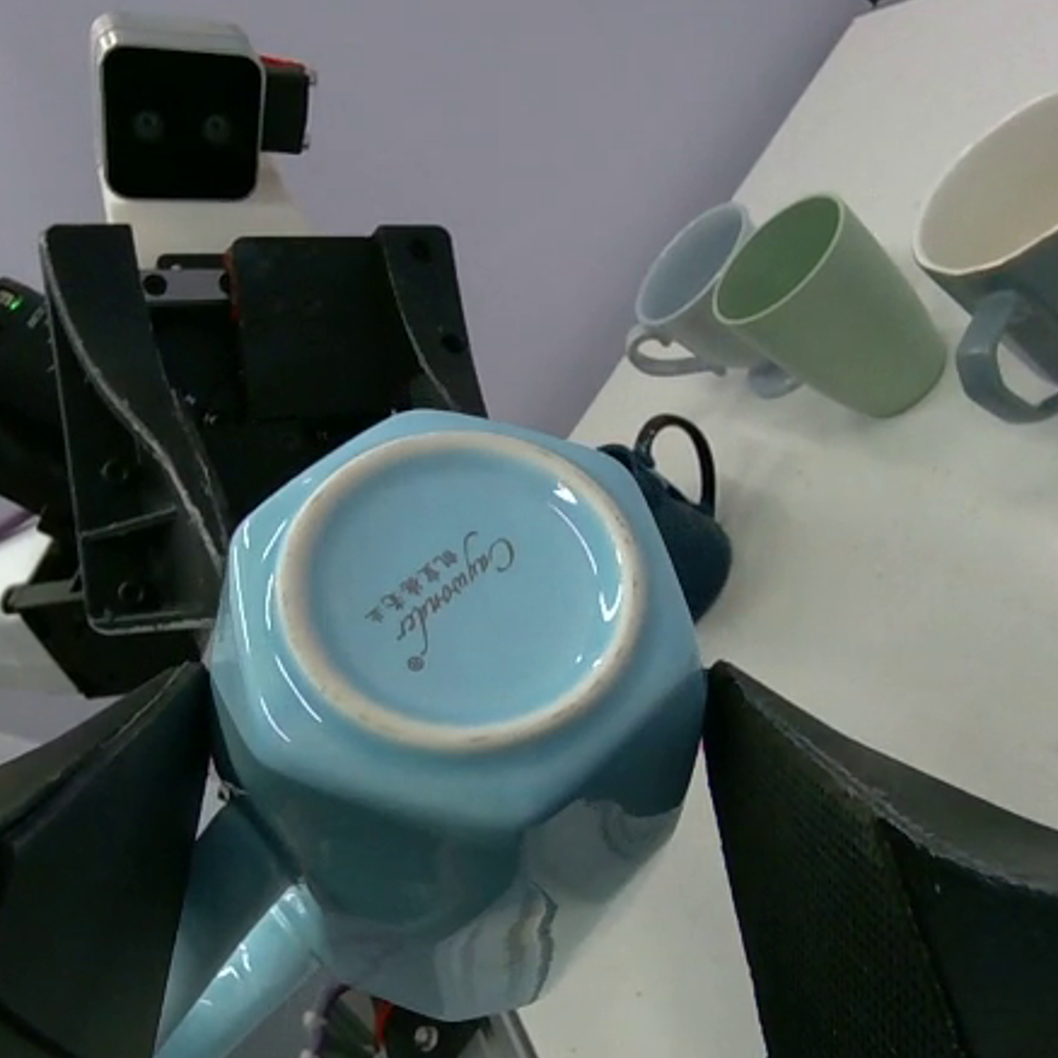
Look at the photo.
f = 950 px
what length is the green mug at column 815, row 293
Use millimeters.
It's about 119 millimeters long.
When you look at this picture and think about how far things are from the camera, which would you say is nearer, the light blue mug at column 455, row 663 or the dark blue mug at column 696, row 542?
I'd say the light blue mug.
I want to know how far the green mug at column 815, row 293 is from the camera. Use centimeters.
It's 43.8 centimeters away.
